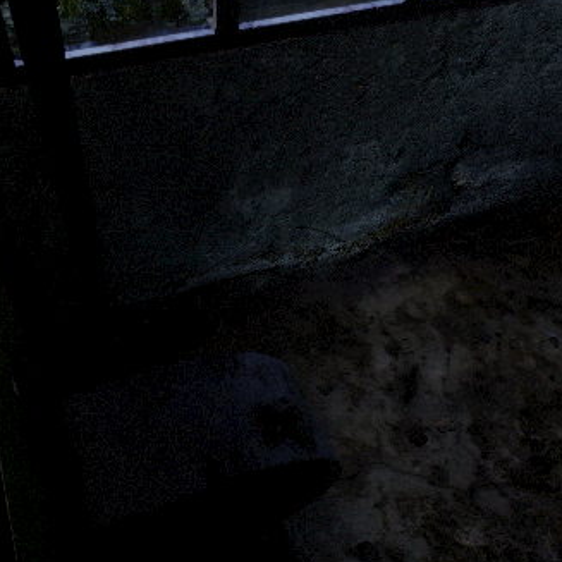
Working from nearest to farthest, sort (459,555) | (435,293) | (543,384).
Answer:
(459,555) → (543,384) → (435,293)

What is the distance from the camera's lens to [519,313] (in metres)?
5.87

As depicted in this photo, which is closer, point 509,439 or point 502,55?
point 502,55

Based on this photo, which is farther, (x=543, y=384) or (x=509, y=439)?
(x=543, y=384)

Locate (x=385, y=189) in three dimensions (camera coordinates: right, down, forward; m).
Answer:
(0.91, -0.81, 5.18)

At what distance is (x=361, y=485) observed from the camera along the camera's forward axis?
177 inches

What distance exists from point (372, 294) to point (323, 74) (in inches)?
99.5

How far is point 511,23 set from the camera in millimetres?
4288

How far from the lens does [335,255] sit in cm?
567

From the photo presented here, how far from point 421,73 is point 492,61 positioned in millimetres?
642

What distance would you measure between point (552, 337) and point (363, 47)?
11.5 ft

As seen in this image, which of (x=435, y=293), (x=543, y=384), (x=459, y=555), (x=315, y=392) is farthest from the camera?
(x=435, y=293)

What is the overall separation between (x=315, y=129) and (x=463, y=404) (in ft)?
9.06

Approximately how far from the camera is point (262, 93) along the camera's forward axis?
3.70 metres

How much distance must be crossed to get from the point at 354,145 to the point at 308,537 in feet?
10.0

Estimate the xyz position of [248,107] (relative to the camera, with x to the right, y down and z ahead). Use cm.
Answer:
(-24, -115, 373)

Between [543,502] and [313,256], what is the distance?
2.83 meters

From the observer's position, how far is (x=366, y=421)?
485cm

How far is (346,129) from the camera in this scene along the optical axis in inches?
171

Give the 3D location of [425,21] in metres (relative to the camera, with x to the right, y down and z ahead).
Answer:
(0.92, -1.70, 3.89)

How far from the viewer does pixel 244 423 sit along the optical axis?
2637 millimetres

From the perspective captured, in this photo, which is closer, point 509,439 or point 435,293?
point 509,439

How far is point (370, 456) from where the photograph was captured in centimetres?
466
